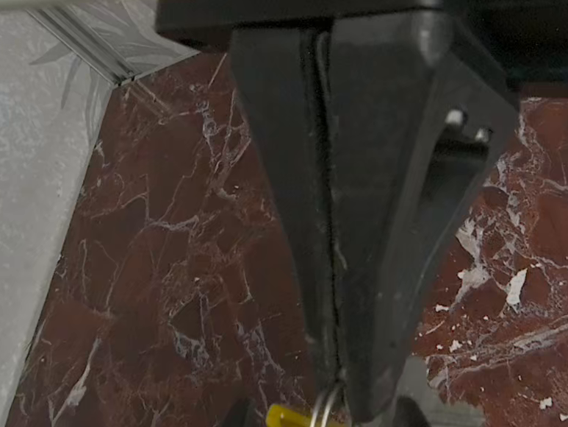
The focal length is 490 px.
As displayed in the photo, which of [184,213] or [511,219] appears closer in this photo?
[511,219]

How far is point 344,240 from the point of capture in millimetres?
97

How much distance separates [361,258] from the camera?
0.316 ft

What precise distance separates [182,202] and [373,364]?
52.4 cm

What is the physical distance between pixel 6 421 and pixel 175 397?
23.7cm

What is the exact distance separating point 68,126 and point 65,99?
1.60 inches

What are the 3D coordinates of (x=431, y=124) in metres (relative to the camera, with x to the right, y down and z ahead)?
(0.026, -0.015, 0.085)

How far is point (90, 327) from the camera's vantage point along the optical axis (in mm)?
597

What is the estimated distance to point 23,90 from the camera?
2.395 ft

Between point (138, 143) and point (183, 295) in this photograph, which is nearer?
point (183, 295)

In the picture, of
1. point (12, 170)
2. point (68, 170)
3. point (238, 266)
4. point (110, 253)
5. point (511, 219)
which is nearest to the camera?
point (511, 219)

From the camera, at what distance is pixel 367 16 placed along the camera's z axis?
8.2 centimetres

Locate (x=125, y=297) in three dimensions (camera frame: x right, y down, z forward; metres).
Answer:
(-0.176, 0.084, 0.591)

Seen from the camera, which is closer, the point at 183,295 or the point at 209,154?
the point at 183,295

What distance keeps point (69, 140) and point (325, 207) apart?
0.77m

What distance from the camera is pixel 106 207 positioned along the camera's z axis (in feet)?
2.25

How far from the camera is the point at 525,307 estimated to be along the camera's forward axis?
0.36m

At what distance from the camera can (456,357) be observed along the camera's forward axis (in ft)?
1.23

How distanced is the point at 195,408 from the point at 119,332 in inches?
5.58

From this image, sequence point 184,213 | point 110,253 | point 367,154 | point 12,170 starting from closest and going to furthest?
point 367,154 → point 184,213 → point 110,253 → point 12,170

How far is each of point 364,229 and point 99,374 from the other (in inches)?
20.92

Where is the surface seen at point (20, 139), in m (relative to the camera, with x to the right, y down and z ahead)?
(-0.364, -0.101, 0.714)

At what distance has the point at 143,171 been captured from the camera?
67.4 cm
